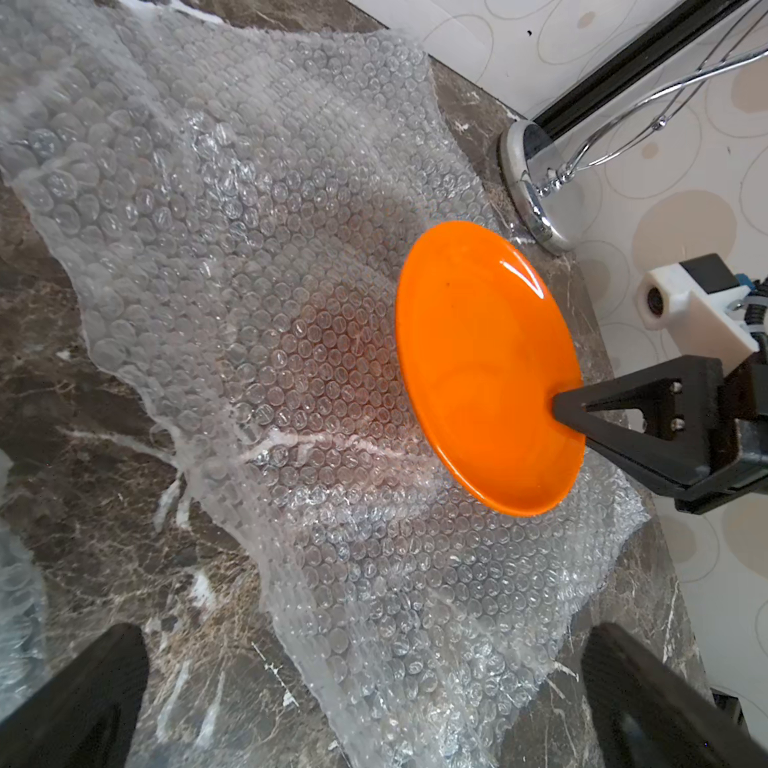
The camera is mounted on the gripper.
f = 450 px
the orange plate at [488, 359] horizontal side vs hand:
right
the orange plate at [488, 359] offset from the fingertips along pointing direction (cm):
17.3
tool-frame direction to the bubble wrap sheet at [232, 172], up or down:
up
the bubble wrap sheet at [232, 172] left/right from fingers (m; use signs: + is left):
0.069
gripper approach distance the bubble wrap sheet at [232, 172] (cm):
20.1
